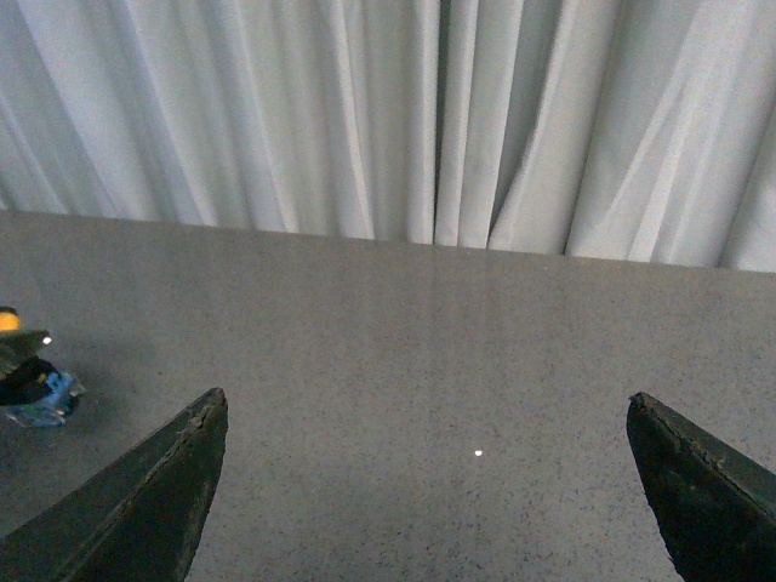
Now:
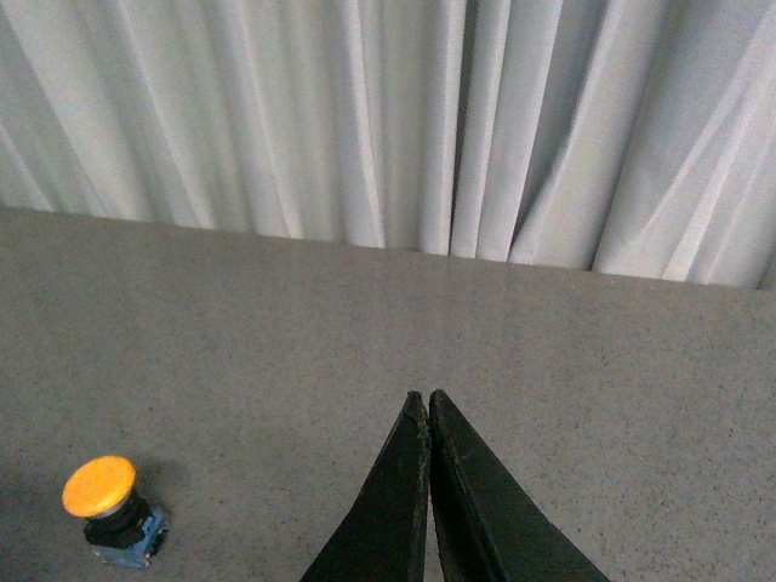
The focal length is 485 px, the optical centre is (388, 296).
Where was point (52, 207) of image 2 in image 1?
[66, 210]
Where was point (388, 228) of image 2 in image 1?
[377, 221]
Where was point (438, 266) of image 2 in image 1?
[422, 253]
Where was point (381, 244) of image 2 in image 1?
[370, 236]
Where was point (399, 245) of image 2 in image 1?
[387, 237]
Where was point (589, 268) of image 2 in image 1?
[562, 253]
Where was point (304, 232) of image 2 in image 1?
[300, 226]
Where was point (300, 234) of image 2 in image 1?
[296, 229]
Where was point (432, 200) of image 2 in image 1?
[416, 192]
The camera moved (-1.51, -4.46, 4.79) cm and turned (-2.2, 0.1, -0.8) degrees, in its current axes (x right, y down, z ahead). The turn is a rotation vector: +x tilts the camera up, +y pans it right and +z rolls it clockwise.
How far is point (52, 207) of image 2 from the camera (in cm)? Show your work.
Same point in image 1: (66, 210)
Lens distortion: small
Without the rotation = (66, 210) rotated by (2.2, -0.1, 0.8) degrees = (64, 186)
Shift in y = 186 - 207 = -21 px
Pixels from centre = 186 - 296 = -110 px
Depth = (focal length · move down - pixels from centre · move ahead) / shift = (485 · (-4.46) - (-110) · 4.79) / (-21) = (-2163.1 - (-526.9)) / (-21) = -1636.2 / (-21) = 77.9 cm
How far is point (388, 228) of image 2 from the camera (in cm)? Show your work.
Same point in image 1: (377, 221)
Lens distortion: small
Without the rotation = (377, 221) rotated by (2.2, -0.1, 0.8) degrees = (377, 202)
Shift in y = 202 - 228 = -26 px
Pixels from centre = 202 - 296 = -94 px
Depth = (focal length · move down - pixels from centre · move ahead) / shift = (485 · (-4.46) - (-94) · 4.79) / (-26) = (-2163.1 - (-450.26)) / (-26) = -1712.84 / (-26) = 65.9 cm
